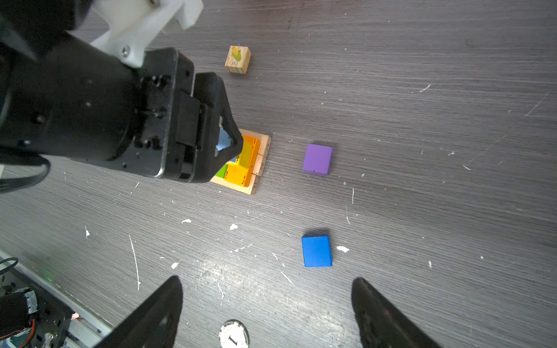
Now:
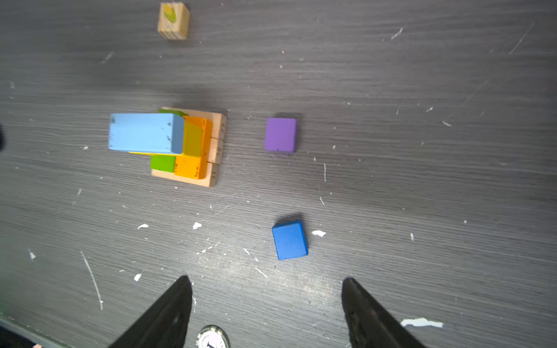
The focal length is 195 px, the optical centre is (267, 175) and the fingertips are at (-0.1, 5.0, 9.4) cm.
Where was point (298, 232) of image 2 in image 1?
[325, 244]
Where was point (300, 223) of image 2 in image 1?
[327, 237]
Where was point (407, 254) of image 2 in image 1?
[424, 280]
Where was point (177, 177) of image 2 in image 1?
[224, 183]
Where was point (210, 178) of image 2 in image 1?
[252, 187]
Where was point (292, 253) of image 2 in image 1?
[317, 264]
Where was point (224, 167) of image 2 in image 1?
[264, 179]
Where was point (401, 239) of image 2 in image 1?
[420, 265]
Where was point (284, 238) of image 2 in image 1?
[311, 248]
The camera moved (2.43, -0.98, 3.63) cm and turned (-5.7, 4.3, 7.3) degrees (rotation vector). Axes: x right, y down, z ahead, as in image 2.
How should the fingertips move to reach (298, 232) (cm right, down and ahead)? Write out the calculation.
In image 1: (325, 244)
Lens distortion: small
Corrected for the turn = (325, 244) rotated by (5.7, -4.3, -7.3) degrees = (315, 215)
Shift in x = 315 - 298 = 17 px
Pixels from centre = 315 - 267 = 48 px
Depth = (focal length × move right - pixels from centre × move ahead) / shift = (195 × 2.43 - 48 × 3.63) / 17 = (473.85 - 174.24) / 17 = 299.61 / 17 = 17.6 cm
Right of the camera ≈ 2.9 cm
Down from the camera ≈ 4.8 cm
From the fingertips = (right, down, depth) - fingertips = (2.9, 4.8, 17.6) - (-0.1, 5.0, 9.4) = (3.0, -0.2, 8.2) cm
Would closing now pinch that exact spot? no
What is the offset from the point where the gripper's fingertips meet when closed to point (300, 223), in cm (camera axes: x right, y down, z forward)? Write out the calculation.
In image 1: (327, 237)
Lens distortion: small
Corrected for the turn = (327, 237) rotated by (5.7, -4.3, -7.3) degrees = (316, 208)
Shift in x = 316 - 300 = 16 px
Pixels from centre = 316 - 267 = 49 px
Depth = (focal length × move right - pixels from centre × move ahead) / shift = (195 × 2.43 - 49 × 3.63) / 16 = (473.85 - 177.87) / 16 = 295.98 / 16 = 18.5 cm
Right of the camera ≈ 3.1 cm
Down from the camera ≈ 4.3 cm
From the fingertips = (right, down, depth) - fingertips = (3.1, 4.3, 18.5) - (-0.1, 5.0, 9.4) = (3.2, -0.7, 9.1) cm
Would closing now pinch that exact spot? no
